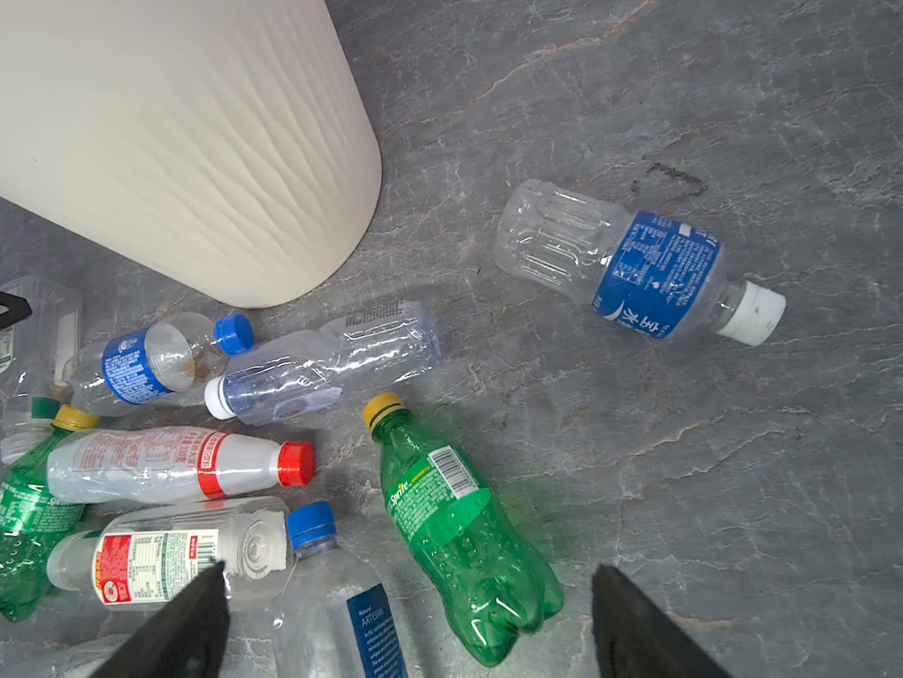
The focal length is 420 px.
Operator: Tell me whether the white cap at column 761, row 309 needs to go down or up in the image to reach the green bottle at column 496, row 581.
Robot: down
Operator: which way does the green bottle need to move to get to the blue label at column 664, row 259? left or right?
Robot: right
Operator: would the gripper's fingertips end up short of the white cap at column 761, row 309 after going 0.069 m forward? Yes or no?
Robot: yes
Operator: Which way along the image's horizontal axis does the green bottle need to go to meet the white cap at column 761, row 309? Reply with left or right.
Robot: right
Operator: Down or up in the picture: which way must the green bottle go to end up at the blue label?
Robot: up
